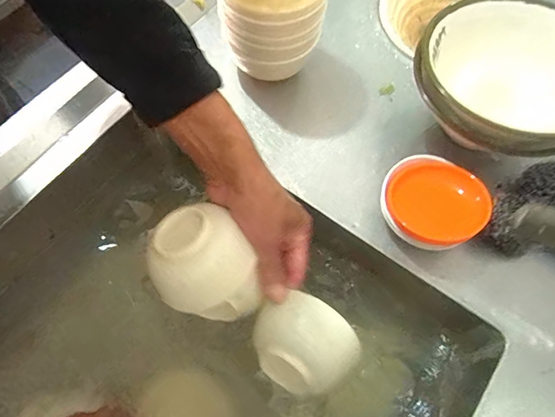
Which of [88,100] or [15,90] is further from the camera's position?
[15,90]

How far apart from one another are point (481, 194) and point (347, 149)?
151 millimetres

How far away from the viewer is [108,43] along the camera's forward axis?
37.3 centimetres

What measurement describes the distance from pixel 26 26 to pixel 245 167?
1.586 ft

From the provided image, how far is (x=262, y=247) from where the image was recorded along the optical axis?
404 mm

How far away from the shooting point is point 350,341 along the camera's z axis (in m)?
0.393

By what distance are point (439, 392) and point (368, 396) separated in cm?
7.3

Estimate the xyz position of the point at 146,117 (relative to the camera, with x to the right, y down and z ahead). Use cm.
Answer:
(-12.1, -8.4, 39.8)

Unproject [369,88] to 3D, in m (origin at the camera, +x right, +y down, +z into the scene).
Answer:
(0.114, -0.149, 0.535)

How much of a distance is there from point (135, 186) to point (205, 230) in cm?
20.6

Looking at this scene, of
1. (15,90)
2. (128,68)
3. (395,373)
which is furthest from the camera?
(15,90)

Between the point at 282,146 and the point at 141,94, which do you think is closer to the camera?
the point at 141,94

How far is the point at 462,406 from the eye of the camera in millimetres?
436

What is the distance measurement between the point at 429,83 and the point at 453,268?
184mm

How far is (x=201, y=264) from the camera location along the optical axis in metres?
0.388

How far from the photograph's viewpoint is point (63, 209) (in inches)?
20.69

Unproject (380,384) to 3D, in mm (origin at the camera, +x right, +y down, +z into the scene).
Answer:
(109, 187, 457)

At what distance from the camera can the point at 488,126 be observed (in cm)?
38.5

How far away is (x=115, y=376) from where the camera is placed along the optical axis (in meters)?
0.482

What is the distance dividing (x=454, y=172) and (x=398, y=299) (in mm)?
155

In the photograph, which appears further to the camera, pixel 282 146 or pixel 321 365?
pixel 282 146

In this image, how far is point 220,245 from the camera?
1.282ft

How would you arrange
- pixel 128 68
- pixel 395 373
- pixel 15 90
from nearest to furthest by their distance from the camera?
pixel 128 68, pixel 395 373, pixel 15 90
